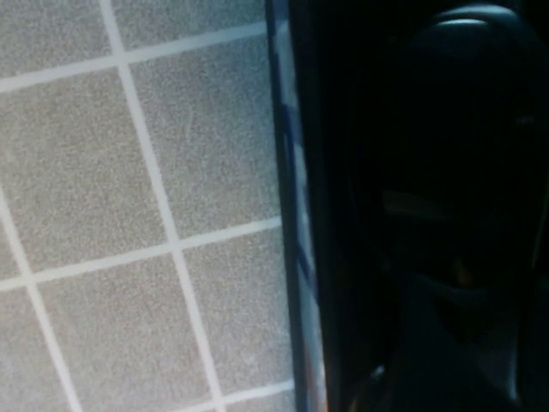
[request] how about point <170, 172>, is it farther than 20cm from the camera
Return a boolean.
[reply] false
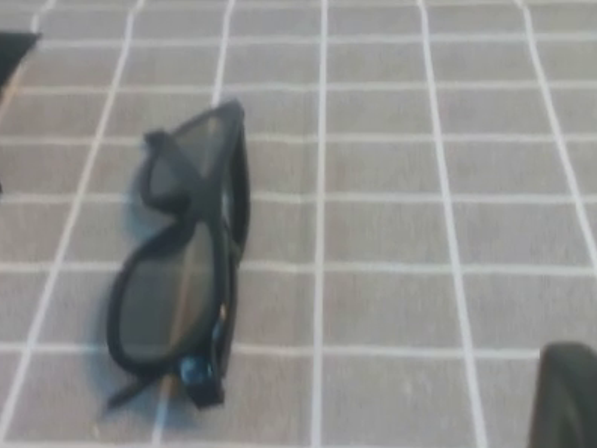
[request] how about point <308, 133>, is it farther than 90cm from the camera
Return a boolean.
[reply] false
